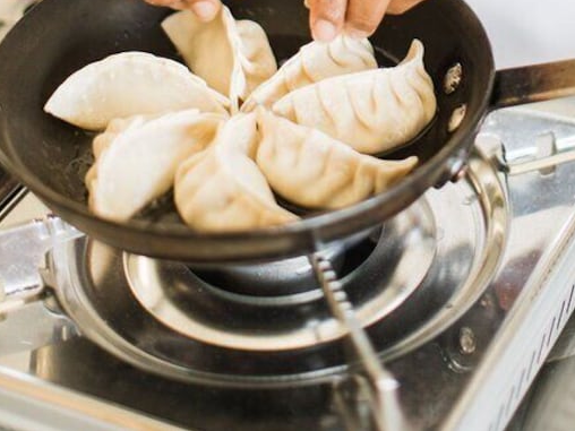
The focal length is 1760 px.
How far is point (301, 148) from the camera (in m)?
0.81
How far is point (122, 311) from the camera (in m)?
0.81
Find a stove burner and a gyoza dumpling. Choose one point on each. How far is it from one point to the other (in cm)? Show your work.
Stove burner: pixel (285, 300), depth ~ 81.2 cm
Gyoza dumpling: pixel (130, 91), depth ~ 85.8 cm
Offset in the image plane ~ 12.5 cm
Depth offset = 85.8 - 81.2 = 4.6 cm
Straight-line distance = sqrt(offset in the image plane**2 + depth offset**2) = sqrt(12.5**2 + 4.6**2) = 13.3 cm
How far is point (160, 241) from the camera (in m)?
0.73
